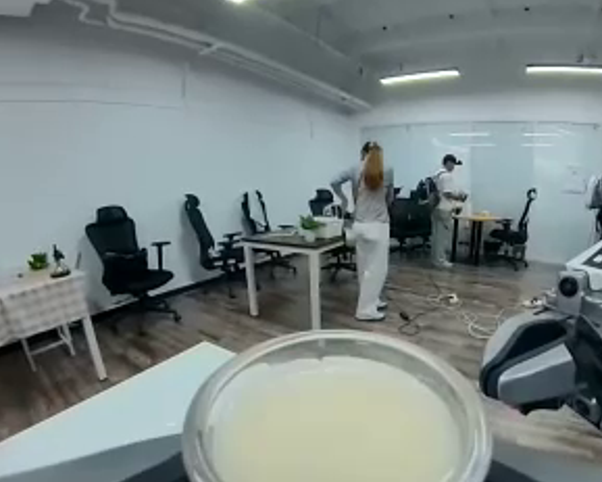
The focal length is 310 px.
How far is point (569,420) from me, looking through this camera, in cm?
It's roughly 116.9cm from the lens.

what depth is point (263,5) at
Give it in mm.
Approximately 3897mm.

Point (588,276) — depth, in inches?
About 7.8in.

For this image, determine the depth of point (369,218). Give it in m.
Somewhere near 2.572m.

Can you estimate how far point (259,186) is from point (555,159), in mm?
Around 4757mm, point to point.

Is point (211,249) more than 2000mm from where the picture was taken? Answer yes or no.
Yes

